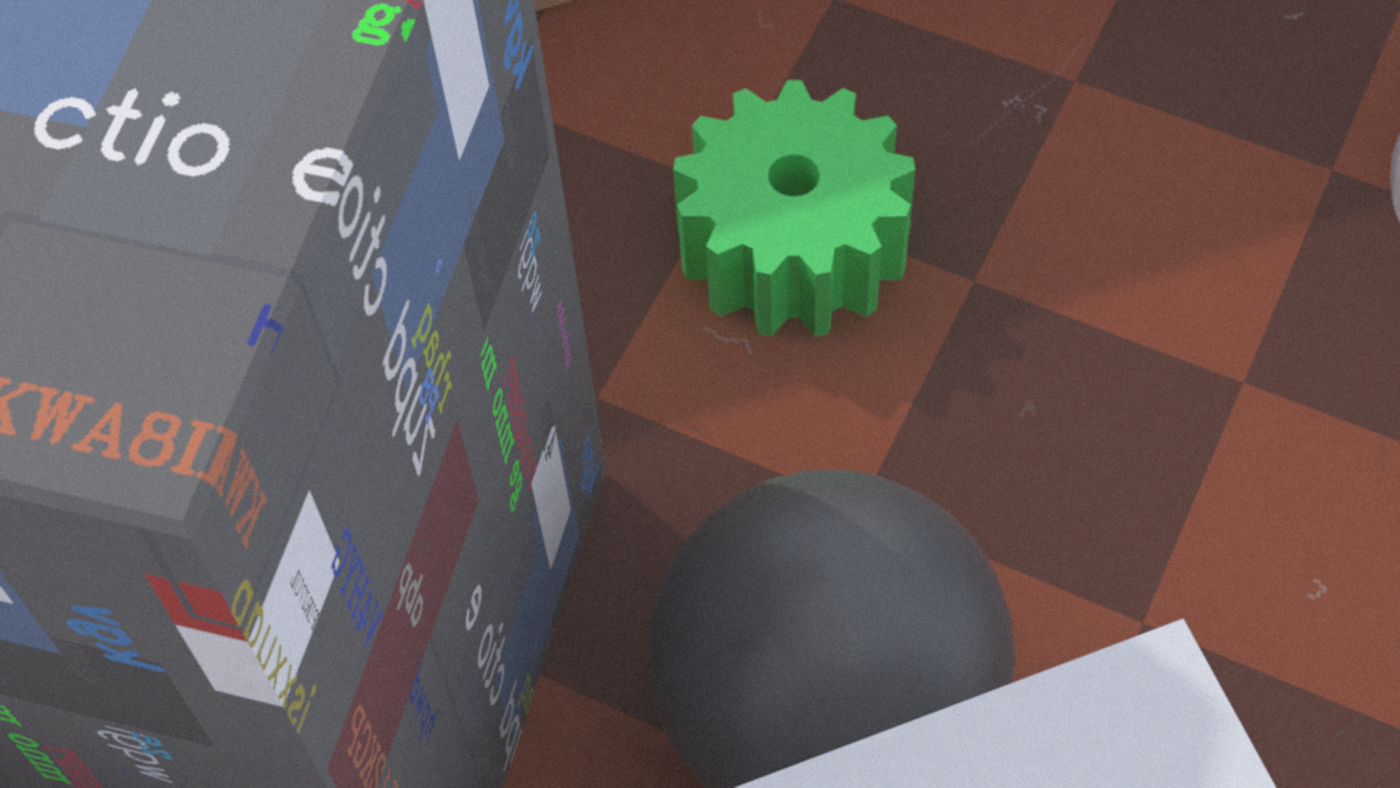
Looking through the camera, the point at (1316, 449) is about 26.0 centimetres away.
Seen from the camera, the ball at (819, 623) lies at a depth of 20.8 centimetres.
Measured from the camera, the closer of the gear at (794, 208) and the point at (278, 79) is the point at (278, 79).
